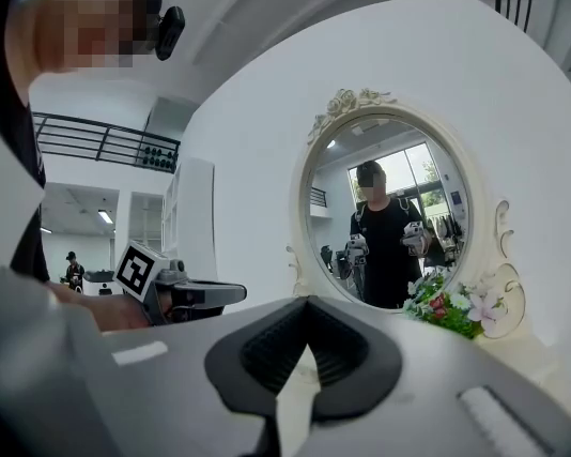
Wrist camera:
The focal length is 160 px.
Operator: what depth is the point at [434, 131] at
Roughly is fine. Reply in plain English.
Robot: Roughly 0.24 meters from the viewpoint.
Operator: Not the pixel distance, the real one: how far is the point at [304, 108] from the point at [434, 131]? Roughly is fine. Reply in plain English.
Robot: Best guess: 0.48 meters.
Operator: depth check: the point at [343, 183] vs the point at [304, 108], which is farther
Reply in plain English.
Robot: Looks like the point at [304, 108].
